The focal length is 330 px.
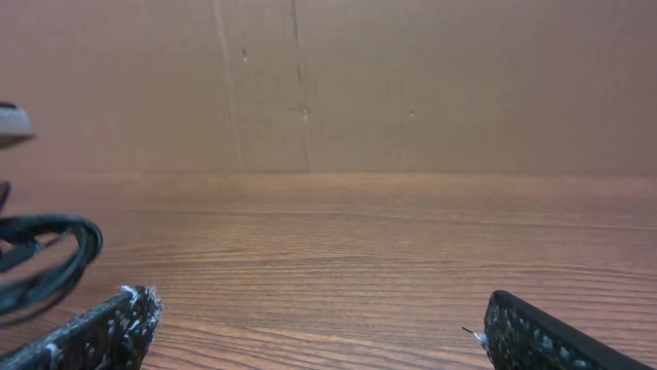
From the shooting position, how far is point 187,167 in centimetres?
71.2

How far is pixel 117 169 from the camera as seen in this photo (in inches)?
29.66

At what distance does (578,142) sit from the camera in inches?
21.28

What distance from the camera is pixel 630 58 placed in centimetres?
48.0

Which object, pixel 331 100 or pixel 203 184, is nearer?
pixel 331 100

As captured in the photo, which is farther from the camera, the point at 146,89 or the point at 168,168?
the point at 168,168

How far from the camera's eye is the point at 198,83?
629 mm

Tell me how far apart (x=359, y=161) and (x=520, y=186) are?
0.890 ft

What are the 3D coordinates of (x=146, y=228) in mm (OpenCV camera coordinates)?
(-275, 70, 508)

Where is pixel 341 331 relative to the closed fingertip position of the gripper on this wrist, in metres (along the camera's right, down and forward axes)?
(0.015, 0.102, 0.213)

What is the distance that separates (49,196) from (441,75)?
2.532 ft

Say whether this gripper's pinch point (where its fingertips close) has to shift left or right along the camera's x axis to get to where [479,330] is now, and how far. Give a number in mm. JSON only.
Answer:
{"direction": "right", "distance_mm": 138}

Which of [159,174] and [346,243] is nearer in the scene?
[346,243]

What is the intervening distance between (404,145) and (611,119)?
1.042ft

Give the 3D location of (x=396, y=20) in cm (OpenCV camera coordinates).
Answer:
(11.1, -25.5, 52.0)

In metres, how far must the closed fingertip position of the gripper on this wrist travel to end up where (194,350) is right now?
0.266

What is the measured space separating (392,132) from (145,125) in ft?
1.656

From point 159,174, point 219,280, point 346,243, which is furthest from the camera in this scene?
point 159,174

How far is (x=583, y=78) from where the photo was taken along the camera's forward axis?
502 mm

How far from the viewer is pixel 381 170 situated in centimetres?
62.8

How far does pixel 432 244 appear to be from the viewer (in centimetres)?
41.4

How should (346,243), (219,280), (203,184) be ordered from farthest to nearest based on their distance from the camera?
(203,184)
(346,243)
(219,280)

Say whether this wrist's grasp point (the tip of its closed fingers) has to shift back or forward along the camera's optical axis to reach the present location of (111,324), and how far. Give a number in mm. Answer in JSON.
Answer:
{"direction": "back", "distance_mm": 23}

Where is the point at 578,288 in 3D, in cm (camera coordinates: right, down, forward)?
(25.3, 10.5, 33.0)

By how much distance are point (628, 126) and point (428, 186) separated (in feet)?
1.045

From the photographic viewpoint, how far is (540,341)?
0.236ft

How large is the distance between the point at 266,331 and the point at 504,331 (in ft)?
0.890
